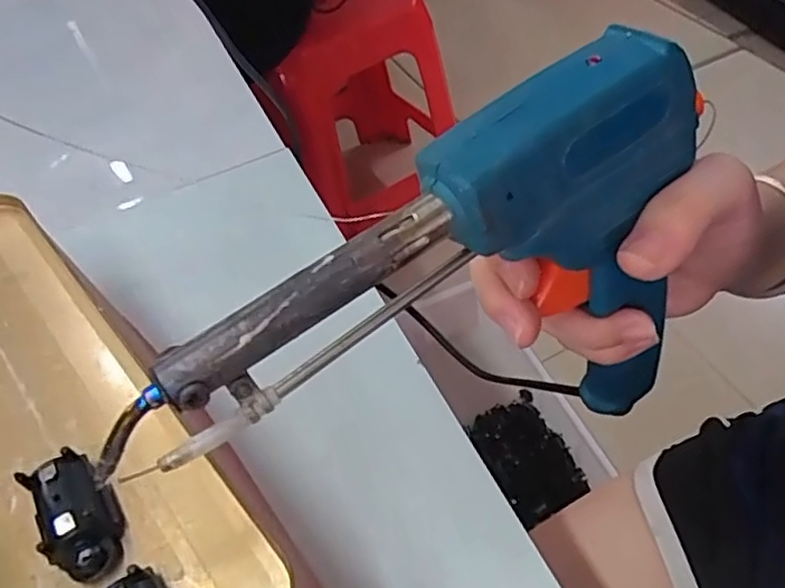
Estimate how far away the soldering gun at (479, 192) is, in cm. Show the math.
Edge pixels: (107, 484), (668, 39)
Real size ≈ 21.6 cm
Size in the image = sqrt((668 - 107)^2 + (484 - 39)^2) = 716 px
Focal length ≈ 670 px
Distance from the camera = focal length * real size / size in the image = 670 * 21.6 / 716 = 20.2 cm
